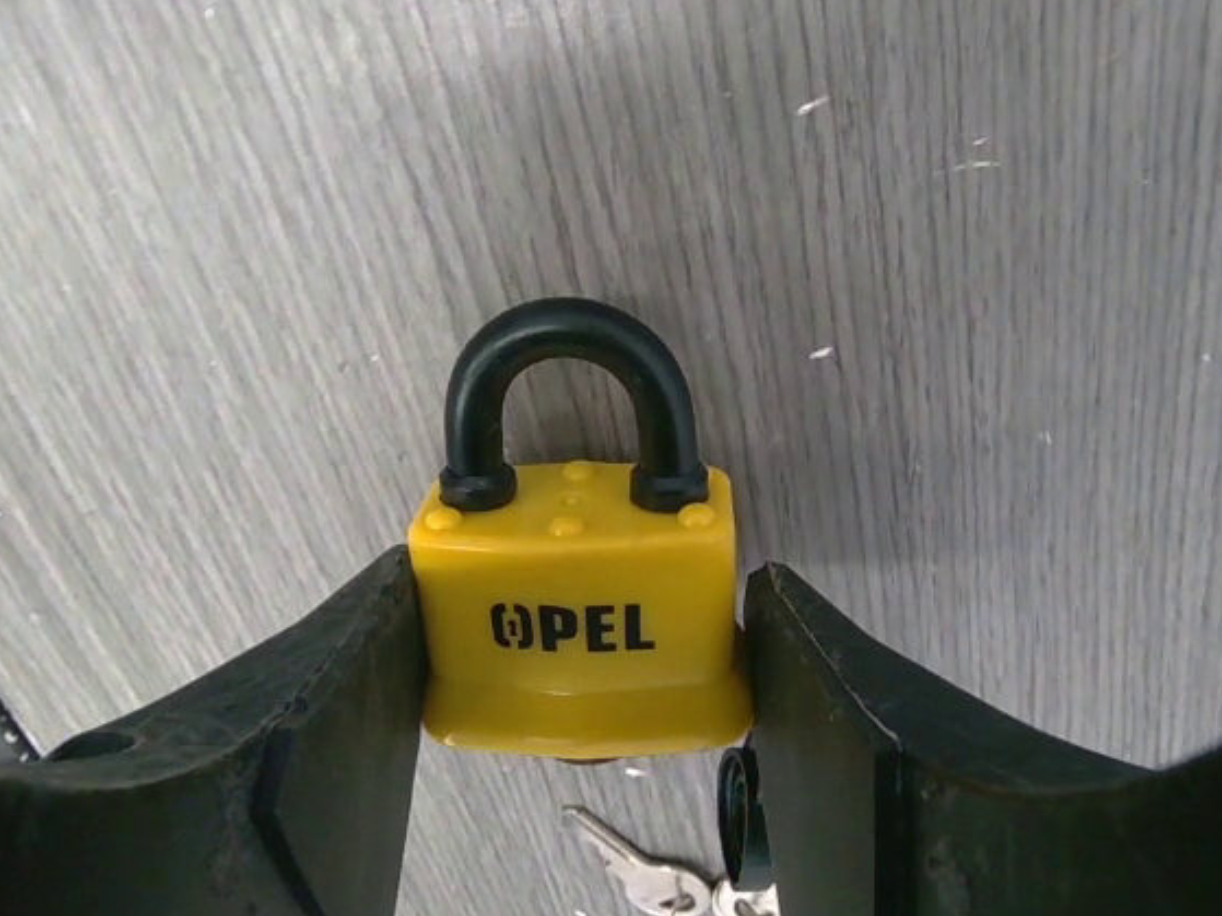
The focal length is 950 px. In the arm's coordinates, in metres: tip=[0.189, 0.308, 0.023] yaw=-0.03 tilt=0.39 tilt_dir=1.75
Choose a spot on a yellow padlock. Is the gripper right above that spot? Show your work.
Yellow padlock: pixel (580, 630)
Going straight down, the gripper lands at: (591, 575)
Offset right in the picture: about 0.001 m
Offset up in the picture: about 0.005 m, after correcting for the viewing angle (in raw pixels, the point is below the landing spot)
Picture right, in the arm's axes = (cos(yaw), sin(yaw)) = (cos(-0.03), sin(-0.03)) = (1.000, -0.030)
Picture up, in the arm's axes = (-sin(yaw), cos(yaw)) = (0.030, 1.000)
Move = offset right * picture right + offset up * picture up = 0.001 * (1.000, -0.030) + 0.005 * (0.030, 1.000) = (0.001, 0.005) m
New position = tip + move = (0.189, 0.308) + (0.001, 0.005) = (0.190, 0.313) m
Distance to move = sqrt(0.001^2 + 0.005^2) = 0.005 m
Lined up (within 0.02 m)? 0.005 < 0.02, so yes
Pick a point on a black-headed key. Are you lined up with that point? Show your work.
Black-headed key: pixel (739, 814)
Going straight down, the gripper lands at: (591, 575)
Offset right in the picture: about 0.028 m
Offset up in the picture: about -0.061 m
Picture right, in the arm's axes = (cos(yaw), sin(yaw)) = (cos(-0.03), sin(-0.03)) = (1.000, -0.030)
Picture up, in the arm's axes = (-sin(yaw), cos(yaw)) = (0.030, 1.000)
Move = offset right * picture right + offset up * picture up = 0.028 * (1.000, -0.030) + (-0.061) * (0.030, 1.000) = (0.026, -0.062) m
New position = tip + move = (0.189, 0.308) + (0.026, -0.062) = (0.215, 0.246) m
Distance to move = sqrt(0.026^2 + (-0.062)^2) = 0.067 m
Lined up (within 0.02 m)? 0.067 >= 0.02, so no
